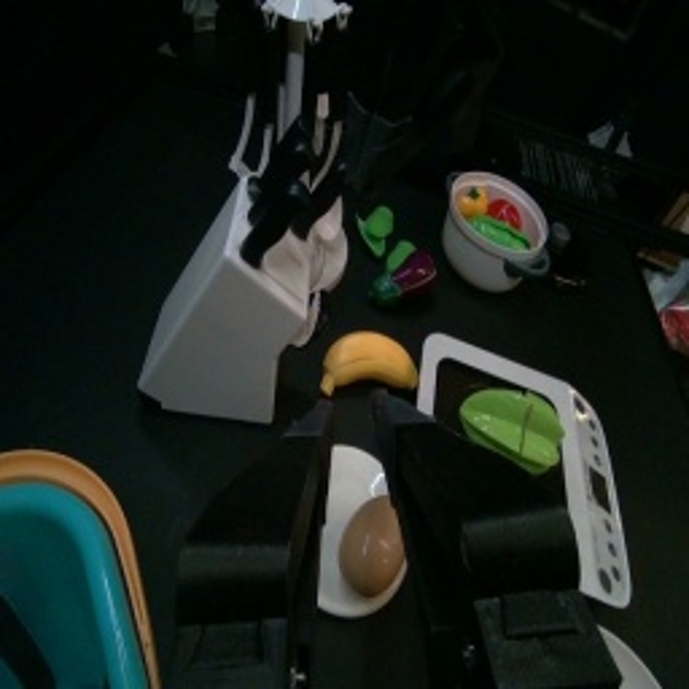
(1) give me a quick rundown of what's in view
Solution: A dark tabletop holds toy-like kitchen items: a white knife block, a banana, a brown egg on a white dish, and a white pot with colorful pretend food in it. There's also a white-framed panel with buttons and a green piece on it, a purple eggplant, and part of a teal tub with an orange rim. The gripper's two black fingers reach in from the bottom.
(2) Looking at this photo, what's the depth of the white knife block located at (240, 283), in cm? A rough figure will do. Digits only.
Solution: 26
(3) Which is at less depth: point (485, 316) or point (477, 604)?
Solution: point (477, 604)
(4) How far into the scene is the brown egg located at (372, 550), counting from the camera, in cm? A rough figure will do. Digits only.
Solution: 27
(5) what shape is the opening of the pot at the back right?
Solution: round
